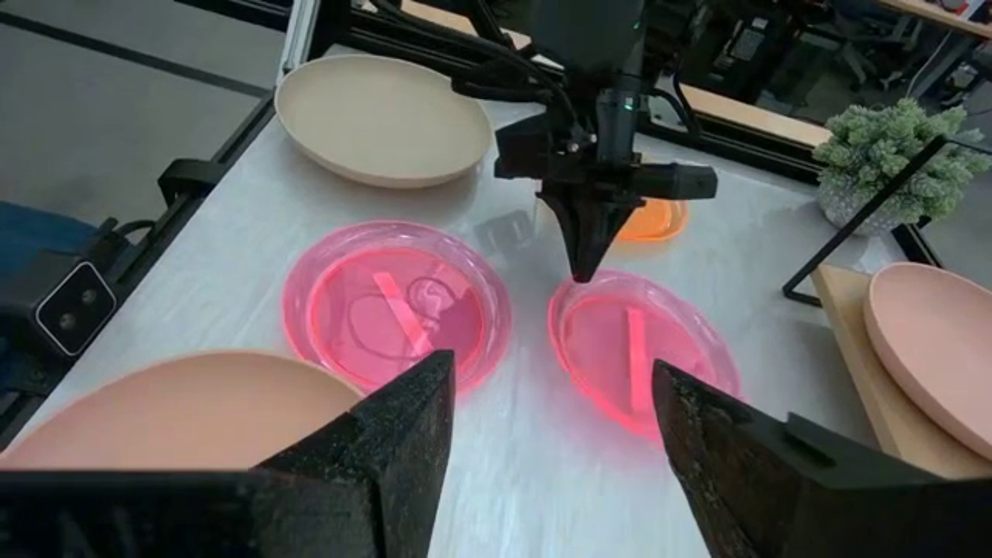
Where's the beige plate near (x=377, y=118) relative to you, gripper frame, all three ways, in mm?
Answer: Left 130 mm; up 33 mm; forward 424 mm
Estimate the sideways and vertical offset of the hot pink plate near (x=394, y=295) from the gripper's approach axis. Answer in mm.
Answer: Left 85 mm; down 80 mm
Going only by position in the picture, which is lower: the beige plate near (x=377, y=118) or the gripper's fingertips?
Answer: The gripper's fingertips
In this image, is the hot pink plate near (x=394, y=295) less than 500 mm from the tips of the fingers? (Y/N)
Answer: Y
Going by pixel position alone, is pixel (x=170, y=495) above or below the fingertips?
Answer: Below
